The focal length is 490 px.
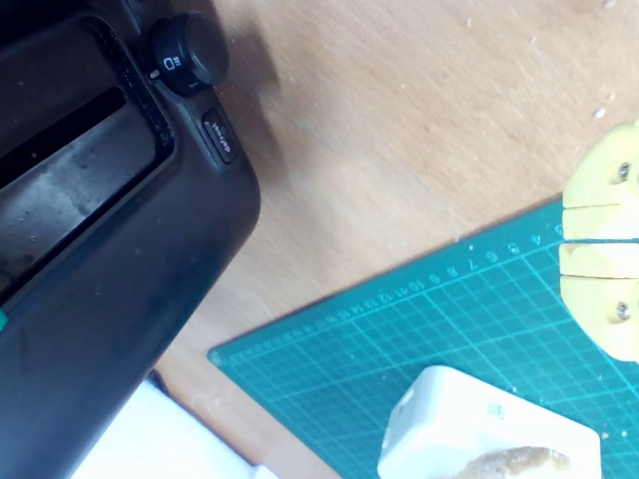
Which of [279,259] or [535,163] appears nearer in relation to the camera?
[535,163]

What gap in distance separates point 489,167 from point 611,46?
0.247ft

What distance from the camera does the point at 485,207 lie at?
286 mm

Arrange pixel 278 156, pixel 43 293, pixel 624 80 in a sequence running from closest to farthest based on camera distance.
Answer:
1. pixel 43 293
2. pixel 624 80
3. pixel 278 156

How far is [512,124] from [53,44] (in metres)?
0.204

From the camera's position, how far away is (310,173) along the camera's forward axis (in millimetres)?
313

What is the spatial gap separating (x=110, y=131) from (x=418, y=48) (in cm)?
14.7

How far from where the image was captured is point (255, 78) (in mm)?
286

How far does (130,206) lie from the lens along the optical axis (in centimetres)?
20.1

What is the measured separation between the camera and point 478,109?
0.832 ft

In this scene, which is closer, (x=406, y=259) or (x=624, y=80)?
(x=624, y=80)

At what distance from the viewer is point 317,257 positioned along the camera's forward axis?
35.8 cm

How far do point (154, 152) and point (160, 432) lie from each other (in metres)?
0.438

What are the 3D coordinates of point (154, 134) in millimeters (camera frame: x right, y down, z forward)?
(-73, -47, 219)

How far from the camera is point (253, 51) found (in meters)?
0.276

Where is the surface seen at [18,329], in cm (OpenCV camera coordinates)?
(-9.8, 3.0, 15.9)

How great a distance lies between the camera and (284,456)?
0.580 m

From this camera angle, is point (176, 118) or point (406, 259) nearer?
point (176, 118)

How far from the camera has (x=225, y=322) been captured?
0.452 meters

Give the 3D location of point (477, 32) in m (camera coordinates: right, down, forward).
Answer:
(0.071, -0.093, 0.233)

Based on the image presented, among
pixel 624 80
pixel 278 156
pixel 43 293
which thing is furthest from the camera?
pixel 278 156

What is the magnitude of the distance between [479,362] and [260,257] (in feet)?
0.576

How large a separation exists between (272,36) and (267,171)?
0.281ft
